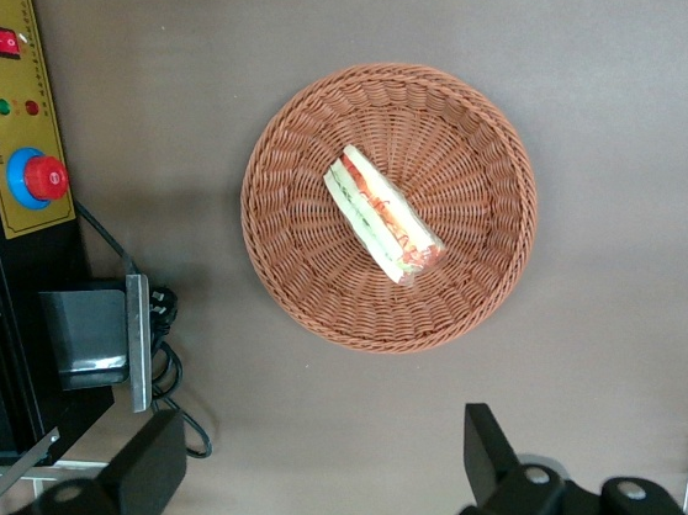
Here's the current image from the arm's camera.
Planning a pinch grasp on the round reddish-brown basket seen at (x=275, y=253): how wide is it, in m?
Close to 0.294 m.
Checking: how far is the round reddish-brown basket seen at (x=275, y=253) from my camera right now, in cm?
I'd say 50.4 cm.
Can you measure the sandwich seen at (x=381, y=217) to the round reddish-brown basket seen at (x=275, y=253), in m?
Roughly 0.142 m in a straight line.
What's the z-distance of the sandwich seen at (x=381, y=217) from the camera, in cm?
The camera is 42.7 cm from the sandwich seen at (x=381, y=217).
